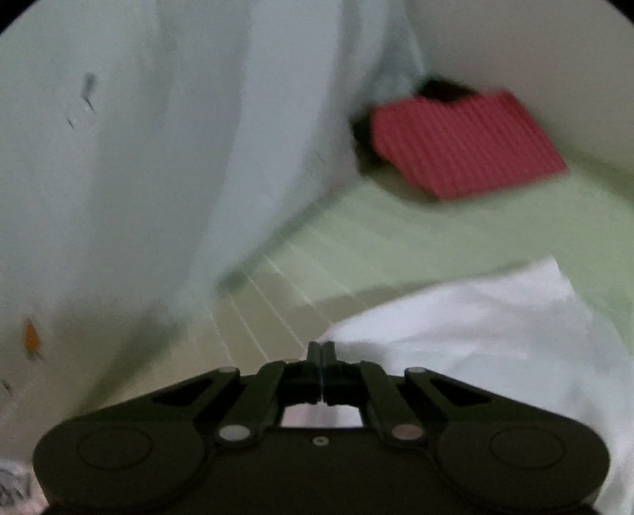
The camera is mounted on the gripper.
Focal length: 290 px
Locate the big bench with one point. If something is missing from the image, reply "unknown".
unknown
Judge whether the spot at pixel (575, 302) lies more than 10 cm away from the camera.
Yep.
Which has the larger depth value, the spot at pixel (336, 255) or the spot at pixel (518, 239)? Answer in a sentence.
The spot at pixel (336, 255) is more distant.
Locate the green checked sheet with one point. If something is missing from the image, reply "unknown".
(416, 246)
